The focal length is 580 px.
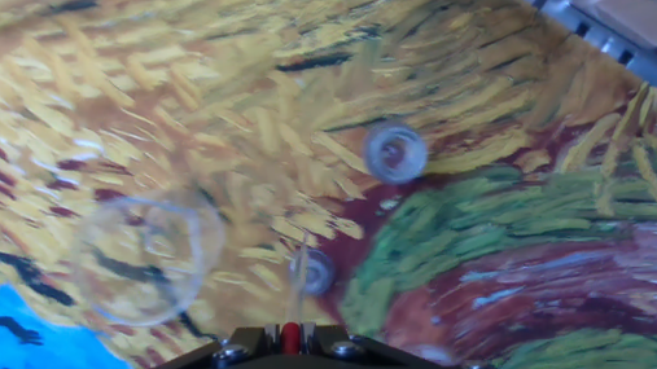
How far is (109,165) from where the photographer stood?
0.477 meters

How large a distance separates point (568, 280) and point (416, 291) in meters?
0.120

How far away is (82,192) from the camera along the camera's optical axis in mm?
479

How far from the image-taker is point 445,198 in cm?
47.8

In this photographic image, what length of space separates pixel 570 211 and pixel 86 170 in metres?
0.394

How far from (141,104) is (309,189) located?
15.4cm

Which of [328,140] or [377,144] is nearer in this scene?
[377,144]

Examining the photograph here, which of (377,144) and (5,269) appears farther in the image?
(5,269)

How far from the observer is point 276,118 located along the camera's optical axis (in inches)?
18.62

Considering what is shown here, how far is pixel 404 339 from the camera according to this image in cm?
48.9

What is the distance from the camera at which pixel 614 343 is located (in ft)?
1.598

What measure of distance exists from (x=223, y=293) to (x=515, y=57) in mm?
302

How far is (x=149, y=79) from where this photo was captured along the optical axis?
470 millimetres

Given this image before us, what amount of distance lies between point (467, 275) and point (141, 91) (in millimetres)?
304

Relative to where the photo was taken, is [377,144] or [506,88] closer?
[377,144]

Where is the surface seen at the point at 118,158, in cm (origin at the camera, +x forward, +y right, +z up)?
(47.7, -17.4, 2.1)

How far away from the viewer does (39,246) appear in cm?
48.4

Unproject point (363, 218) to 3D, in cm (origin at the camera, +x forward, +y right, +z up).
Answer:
(47.9, 2.8, -2.7)

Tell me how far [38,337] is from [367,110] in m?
0.337

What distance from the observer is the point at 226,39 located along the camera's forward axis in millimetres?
467

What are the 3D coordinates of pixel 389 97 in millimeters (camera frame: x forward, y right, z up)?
(470, 49, 69)
